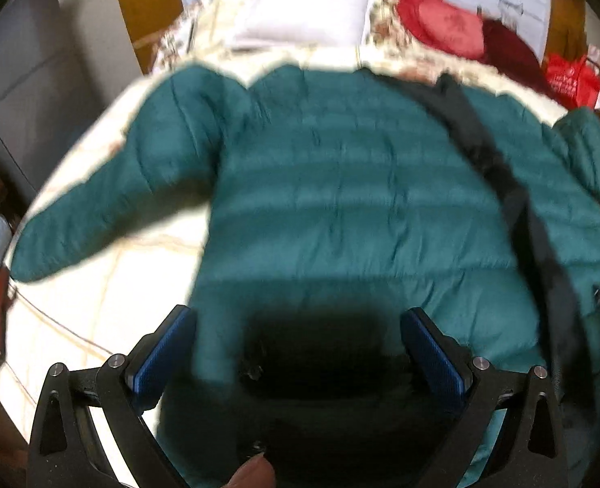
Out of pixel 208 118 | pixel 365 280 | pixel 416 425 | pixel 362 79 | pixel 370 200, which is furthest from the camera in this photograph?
pixel 362 79

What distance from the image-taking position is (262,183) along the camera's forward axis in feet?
0.523

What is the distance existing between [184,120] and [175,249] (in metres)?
0.099

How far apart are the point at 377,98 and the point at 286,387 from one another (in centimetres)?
26.8

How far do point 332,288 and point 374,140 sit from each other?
0.127 metres

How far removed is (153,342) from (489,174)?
238 millimetres

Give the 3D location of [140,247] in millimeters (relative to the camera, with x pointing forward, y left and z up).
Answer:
(176, 131, -3)

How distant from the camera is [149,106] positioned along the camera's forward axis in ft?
0.550

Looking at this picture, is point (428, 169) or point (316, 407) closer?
point (316, 407)

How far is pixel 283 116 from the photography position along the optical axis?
8.12 inches

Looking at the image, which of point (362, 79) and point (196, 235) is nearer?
point (196, 235)

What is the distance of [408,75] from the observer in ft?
1.137

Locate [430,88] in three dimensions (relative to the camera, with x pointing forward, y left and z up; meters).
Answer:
(0.230, -0.159, 0.188)

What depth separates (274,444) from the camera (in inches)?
3.13

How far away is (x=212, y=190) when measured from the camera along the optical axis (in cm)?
18.0

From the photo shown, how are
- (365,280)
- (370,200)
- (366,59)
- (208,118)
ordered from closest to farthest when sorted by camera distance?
(365,280) → (370,200) → (208,118) → (366,59)

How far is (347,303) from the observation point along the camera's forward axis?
0.113m

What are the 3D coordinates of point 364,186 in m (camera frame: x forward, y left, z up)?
(0.151, -0.041, 0.036)

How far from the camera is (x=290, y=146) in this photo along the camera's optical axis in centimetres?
17.8

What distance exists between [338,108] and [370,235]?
0.149 m

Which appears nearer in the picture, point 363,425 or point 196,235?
point 363,425

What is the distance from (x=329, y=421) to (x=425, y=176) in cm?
15.8

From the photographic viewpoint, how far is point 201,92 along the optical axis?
0.173m
